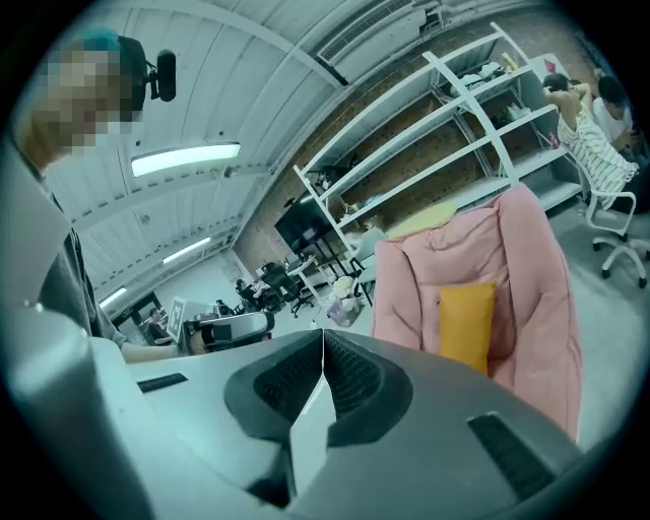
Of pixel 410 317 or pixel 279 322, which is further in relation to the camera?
pixel 279 322

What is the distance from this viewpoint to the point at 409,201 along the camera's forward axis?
187.8 centimetres

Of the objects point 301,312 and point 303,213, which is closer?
point 303,213

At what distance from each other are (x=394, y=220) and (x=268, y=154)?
2557mm

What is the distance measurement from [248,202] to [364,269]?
335.0cm

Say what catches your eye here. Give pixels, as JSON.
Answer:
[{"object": "orange pillow", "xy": [466, 323]}, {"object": "pink seat", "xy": [528, 273]}]

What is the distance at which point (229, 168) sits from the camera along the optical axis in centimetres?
174.8

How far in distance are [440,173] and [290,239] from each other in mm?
2601

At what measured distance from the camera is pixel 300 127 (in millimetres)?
2160

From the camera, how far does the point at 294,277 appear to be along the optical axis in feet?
10.067

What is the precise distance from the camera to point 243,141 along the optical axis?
1.816 meters

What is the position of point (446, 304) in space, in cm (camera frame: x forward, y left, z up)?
(42.1, -40.4, -15.9)

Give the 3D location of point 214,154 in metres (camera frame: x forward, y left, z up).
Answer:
(1.302, 1.234, 1.140)

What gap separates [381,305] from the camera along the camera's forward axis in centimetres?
57.1

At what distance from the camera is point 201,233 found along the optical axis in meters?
3.216

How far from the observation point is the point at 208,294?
13.066 feet

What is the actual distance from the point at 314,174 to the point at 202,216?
267.4 centimetres

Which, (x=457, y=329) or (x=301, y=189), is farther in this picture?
(x=301, y=189)
